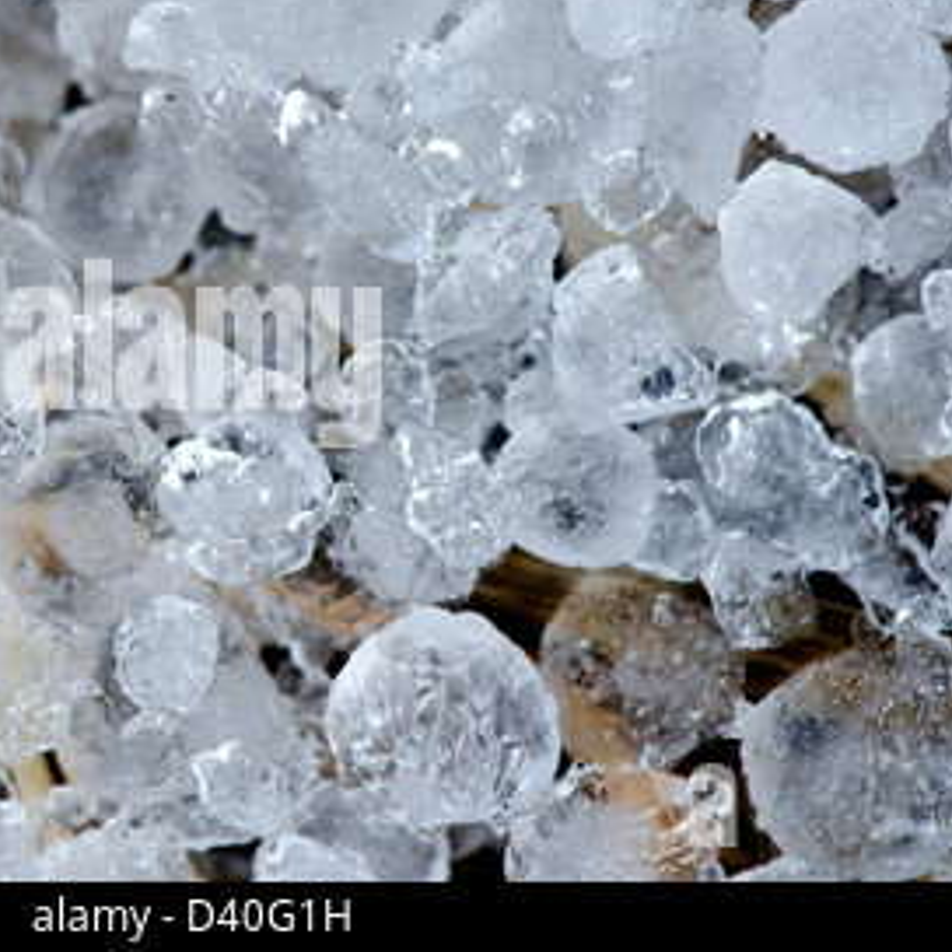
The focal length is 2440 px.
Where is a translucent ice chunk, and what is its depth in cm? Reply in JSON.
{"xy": [442, 722], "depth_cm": 10.4}
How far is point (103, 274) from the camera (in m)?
0.12
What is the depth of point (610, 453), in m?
0.11
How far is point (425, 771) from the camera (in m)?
0.10
